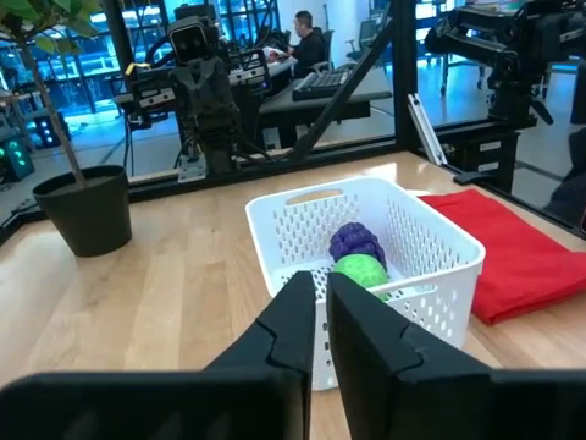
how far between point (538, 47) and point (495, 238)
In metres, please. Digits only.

0.508

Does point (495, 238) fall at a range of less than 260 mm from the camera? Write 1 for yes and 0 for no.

0

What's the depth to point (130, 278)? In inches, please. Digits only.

18.7

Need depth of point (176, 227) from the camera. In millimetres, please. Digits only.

589

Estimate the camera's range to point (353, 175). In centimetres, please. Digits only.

68.8

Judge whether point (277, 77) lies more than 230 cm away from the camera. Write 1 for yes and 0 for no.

0

